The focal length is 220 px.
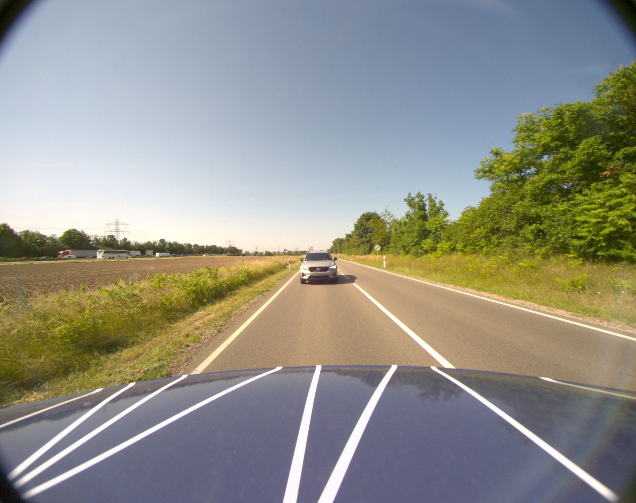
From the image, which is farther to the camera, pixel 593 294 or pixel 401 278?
pixel 401 278

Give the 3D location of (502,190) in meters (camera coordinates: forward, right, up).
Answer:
(13.26, 10.85, 3.75)

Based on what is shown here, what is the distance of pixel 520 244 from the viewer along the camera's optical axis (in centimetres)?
1116

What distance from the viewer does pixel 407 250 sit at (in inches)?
985

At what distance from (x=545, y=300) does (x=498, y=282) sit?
2.75 metres

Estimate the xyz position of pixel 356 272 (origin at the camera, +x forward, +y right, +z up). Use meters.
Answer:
(17.58, 2.94, -1.44)

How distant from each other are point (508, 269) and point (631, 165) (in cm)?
511

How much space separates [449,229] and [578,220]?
28.9 ft

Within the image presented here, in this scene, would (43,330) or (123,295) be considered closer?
(43,330)

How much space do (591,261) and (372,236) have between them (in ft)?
112

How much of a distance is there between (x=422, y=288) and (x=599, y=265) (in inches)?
223

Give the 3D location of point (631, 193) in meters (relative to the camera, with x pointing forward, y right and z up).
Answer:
(6.91, 9.66, 1.86)

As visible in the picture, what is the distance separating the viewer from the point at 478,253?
47.0ft

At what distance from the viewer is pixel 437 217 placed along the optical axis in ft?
60.7

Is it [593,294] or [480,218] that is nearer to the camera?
[593,294]

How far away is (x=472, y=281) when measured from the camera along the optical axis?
9.82 meters

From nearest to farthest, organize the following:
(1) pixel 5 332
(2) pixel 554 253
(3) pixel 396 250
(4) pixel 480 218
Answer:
1. (1) pixel 5 332
2. (2) pixel 554 253
3. (4) pixel 480 218
4. (3) pixel 396 250

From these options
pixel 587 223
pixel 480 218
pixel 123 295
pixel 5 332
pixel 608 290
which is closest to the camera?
pixel 5 332

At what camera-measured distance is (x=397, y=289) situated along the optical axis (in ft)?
30.8

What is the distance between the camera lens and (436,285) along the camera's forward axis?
1065cm

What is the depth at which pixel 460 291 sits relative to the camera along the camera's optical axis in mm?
8975

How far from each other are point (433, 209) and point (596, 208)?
496 inches

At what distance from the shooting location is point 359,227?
4357cm
